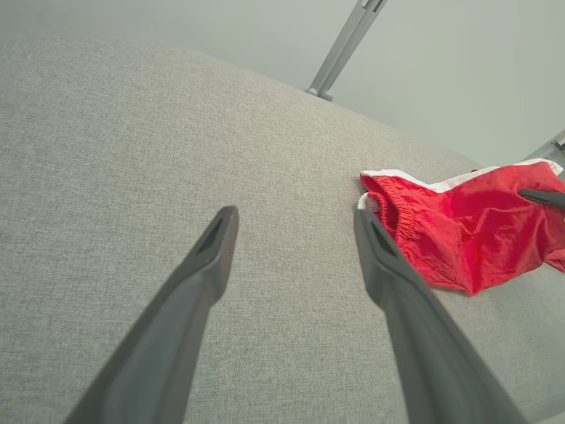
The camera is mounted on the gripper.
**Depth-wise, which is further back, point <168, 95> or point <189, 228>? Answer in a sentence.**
The farther one is point <168, 95>.

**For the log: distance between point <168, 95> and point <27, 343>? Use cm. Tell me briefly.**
roughly 24.4 centimetres

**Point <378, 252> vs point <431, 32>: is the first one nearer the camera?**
Yes

